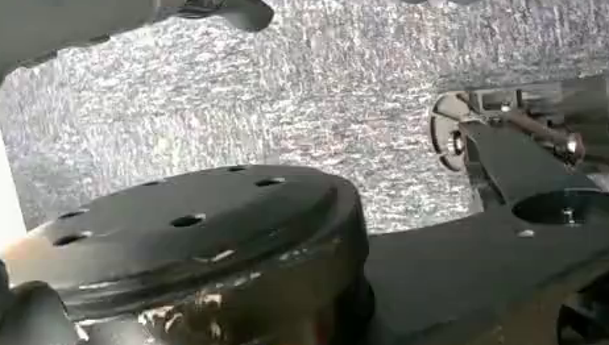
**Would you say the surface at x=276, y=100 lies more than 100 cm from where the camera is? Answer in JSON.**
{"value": false}

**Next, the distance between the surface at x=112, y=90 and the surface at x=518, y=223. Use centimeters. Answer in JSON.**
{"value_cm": 69.7}

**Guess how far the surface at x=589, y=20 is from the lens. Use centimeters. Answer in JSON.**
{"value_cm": 44.0}

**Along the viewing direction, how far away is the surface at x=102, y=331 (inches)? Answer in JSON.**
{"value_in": 4.3}

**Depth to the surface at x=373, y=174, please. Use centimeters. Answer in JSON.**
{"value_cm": 59.0}

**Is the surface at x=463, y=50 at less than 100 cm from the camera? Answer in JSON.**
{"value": true}

